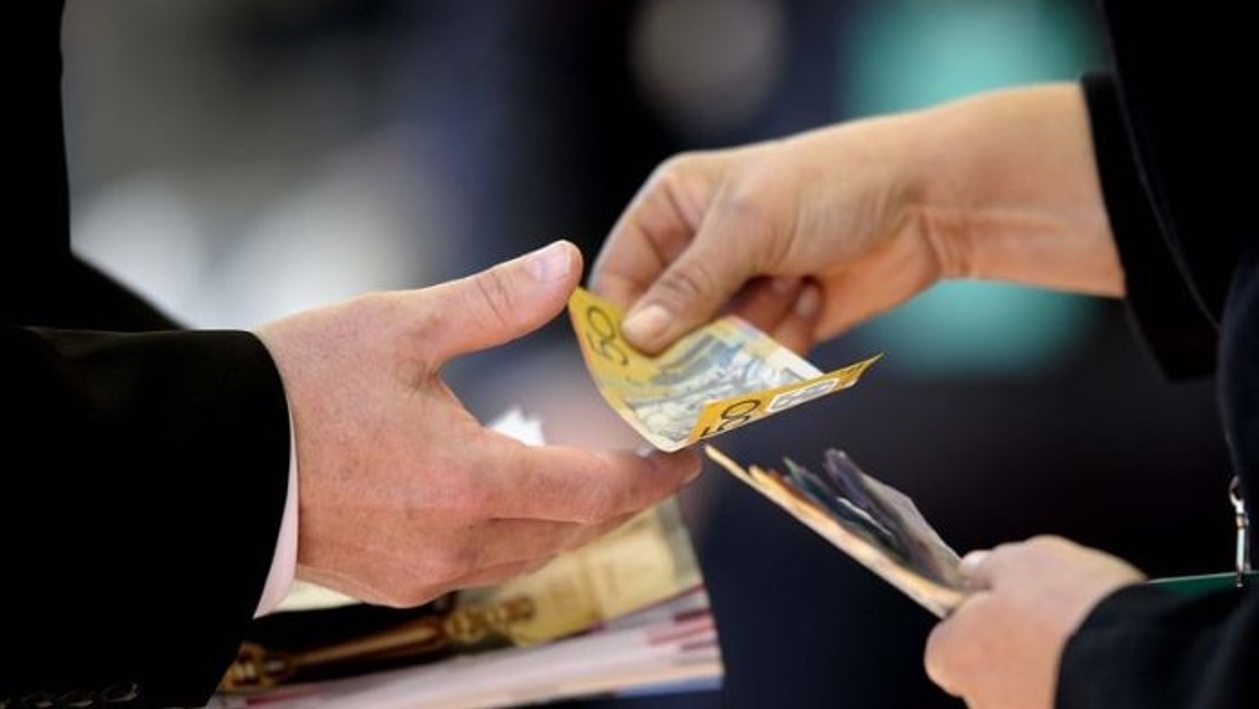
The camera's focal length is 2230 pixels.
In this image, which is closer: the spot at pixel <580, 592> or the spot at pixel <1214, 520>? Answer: the spot at pixel <580, 592>
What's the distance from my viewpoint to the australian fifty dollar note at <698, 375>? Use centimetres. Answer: ~79.4 cm
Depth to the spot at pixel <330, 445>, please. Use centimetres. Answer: ~66.5 cm
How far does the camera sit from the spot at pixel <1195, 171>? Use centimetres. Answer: ~68.2 cm
